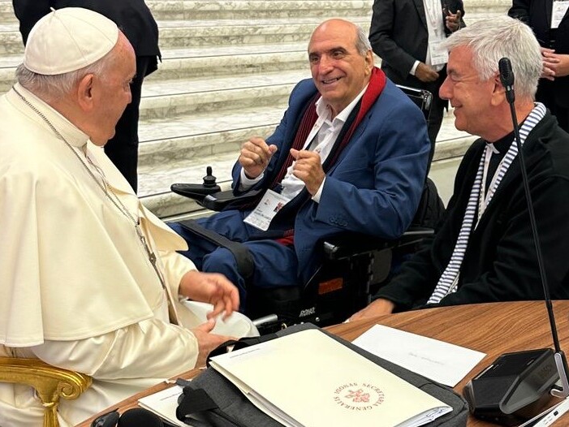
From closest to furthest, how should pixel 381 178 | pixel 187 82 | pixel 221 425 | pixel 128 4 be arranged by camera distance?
pixel 221 425 → pixel 381 178 → pixel 128 4 → pixel 187 82

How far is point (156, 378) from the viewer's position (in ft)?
5.93

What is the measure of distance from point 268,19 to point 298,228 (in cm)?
444

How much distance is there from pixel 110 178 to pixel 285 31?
15.7 ft

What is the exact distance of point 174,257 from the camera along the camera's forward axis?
7.53 ft

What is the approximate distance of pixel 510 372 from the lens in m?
1.37

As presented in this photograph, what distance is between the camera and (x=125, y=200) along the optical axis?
216 centimetres

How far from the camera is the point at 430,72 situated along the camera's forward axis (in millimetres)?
4532

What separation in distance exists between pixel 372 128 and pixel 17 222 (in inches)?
59.0

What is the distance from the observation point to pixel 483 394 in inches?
52.1

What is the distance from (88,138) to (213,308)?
0.61 m

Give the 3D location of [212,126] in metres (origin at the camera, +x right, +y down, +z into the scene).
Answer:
(-0.50, -0.60, 5.21)

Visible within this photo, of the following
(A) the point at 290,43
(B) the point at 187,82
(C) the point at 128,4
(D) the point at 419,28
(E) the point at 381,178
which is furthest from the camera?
(A) the point at 290,43

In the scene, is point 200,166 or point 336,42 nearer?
point 336,42

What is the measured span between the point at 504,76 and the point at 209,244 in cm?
164

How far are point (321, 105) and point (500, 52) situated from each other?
102 centimetres

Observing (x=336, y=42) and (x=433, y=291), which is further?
(x=336, y=42)

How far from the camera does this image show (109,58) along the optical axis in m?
1.81

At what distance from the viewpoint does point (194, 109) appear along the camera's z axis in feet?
17.8

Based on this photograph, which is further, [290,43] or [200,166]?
[290,43]

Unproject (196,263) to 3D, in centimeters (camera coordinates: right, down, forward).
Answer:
(-34, 19, 288)

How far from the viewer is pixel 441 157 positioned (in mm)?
6139

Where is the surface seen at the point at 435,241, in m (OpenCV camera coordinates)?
(0.48, 0.09, 2.44)
